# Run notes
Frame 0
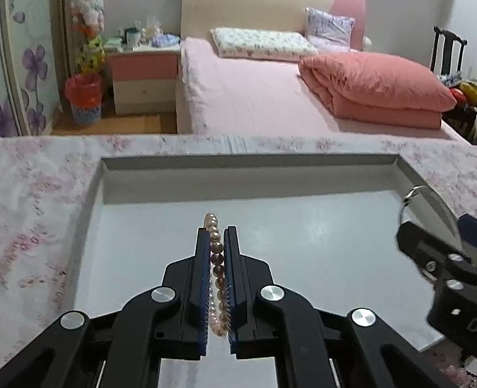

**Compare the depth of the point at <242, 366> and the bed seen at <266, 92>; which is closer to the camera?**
point at <242, 366>

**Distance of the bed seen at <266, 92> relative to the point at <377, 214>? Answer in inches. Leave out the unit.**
44.1

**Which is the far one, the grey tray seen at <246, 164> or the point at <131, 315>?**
grey tray seen at <246, 164>

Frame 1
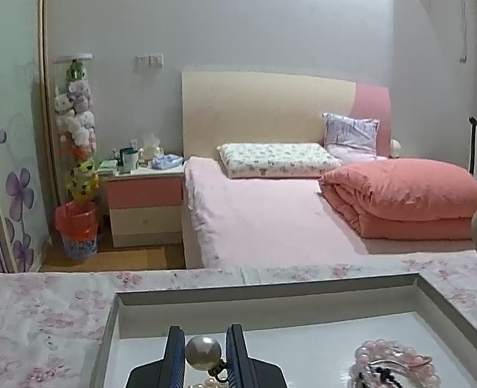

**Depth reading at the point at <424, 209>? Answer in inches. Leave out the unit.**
46.9

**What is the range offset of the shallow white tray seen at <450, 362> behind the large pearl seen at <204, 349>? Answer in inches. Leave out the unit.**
5.6

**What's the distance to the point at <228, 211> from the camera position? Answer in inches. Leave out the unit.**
56.5

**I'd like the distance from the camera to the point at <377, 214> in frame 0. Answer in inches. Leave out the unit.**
11.0

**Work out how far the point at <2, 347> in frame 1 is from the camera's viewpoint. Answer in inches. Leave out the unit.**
9.7

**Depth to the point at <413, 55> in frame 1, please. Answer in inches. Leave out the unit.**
93.2

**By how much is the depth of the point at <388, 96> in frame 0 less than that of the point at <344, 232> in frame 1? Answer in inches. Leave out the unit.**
7.9

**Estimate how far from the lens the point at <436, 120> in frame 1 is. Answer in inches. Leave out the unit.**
100.6

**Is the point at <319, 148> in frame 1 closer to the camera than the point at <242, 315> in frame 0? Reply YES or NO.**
NO

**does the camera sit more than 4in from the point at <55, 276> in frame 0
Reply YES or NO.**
YES

